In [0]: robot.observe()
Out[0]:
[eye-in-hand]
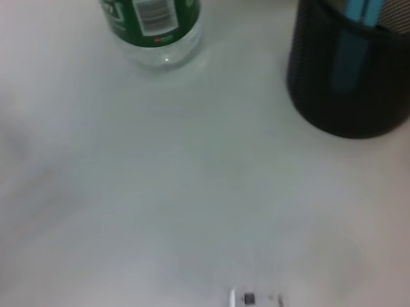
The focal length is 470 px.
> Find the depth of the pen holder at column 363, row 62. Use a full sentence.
From the viewpoint of this photo, the pen holder at column 363, row 62 is 211 mm away.
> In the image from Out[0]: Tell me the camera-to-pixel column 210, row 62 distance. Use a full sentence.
From the lens, pixel column 210, row 62 is about 310 mm away.
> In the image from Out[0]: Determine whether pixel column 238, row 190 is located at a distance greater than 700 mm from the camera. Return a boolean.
False
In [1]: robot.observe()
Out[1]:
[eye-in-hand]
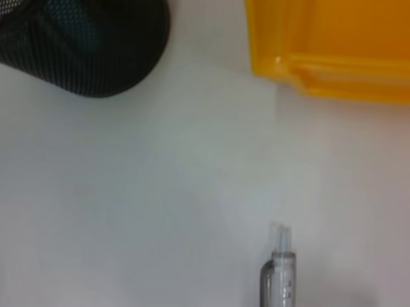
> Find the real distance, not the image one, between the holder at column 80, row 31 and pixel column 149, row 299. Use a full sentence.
In the real scene, the holder at column 80, row 31 and pixel column 149, row 299 are separated by 134 mm, point to point.
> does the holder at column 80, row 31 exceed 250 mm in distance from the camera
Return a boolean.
False
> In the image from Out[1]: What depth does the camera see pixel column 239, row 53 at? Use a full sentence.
Seen from the camera, pixel column 239, row 53 lies at a depth of 238 mm.
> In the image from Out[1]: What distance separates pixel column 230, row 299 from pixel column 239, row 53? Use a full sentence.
Measured in 3D, the distance from pixel column 230, row 299 to pixel column 239, row 53 is 120 mm.
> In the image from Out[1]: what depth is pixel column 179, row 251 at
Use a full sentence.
From where the picture was taken, pixel column 179, row 251 is about 237 mm away.
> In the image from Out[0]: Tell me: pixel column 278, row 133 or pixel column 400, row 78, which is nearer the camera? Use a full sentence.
Comparing how far pixel column 278, row 133 and pixel column 400, row 78 are from the camera, the nearer is pixel column 400, row 78.
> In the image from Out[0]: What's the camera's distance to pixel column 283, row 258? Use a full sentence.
The estimated depth of pixel column 283, row 258 from the camera is 259 mm.
